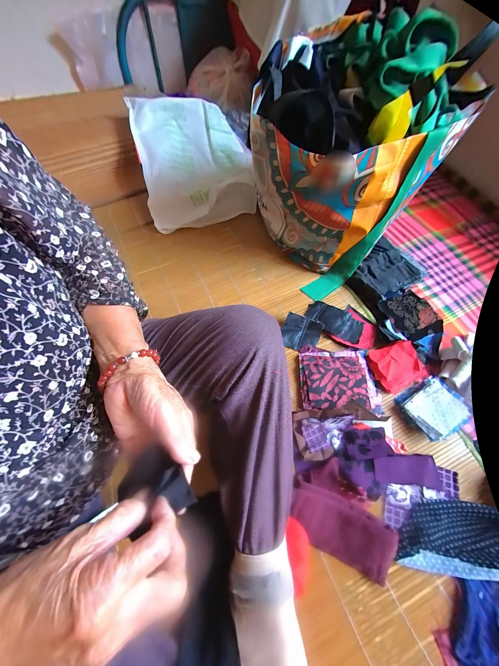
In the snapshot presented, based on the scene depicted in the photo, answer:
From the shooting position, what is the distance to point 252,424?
0.255 meters

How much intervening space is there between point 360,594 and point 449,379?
1.149ft

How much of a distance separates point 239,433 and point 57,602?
17.9cm

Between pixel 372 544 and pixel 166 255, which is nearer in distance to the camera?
pixel 372 544

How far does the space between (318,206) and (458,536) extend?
0.528 m

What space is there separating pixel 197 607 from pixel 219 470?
0.524 ft

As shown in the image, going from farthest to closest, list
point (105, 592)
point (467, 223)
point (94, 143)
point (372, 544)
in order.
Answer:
point (467, 223), point (94, 143), point (372, 544), point (105, 592)

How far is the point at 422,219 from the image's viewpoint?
65.1cm

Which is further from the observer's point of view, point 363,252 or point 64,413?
point 363,252

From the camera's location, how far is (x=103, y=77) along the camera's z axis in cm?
66.5

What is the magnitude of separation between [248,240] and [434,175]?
2.329ft

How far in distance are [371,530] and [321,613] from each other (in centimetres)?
12.3

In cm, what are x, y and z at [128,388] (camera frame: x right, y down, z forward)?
(-11.5, 5.3, 20.3)

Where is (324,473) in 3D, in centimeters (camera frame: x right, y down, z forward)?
(11.6, 21.6, 32.7)

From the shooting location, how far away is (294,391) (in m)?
0.384

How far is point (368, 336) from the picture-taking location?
41.0cm

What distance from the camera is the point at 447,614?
0.887 feet

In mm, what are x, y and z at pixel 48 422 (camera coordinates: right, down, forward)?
(-174, 77, 183)

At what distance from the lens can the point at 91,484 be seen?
0.793 feet

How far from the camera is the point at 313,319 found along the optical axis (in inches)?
16.75

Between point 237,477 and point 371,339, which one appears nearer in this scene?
point 237,477

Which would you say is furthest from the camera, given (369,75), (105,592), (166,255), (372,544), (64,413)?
(166,255)

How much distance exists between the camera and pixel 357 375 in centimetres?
37.1
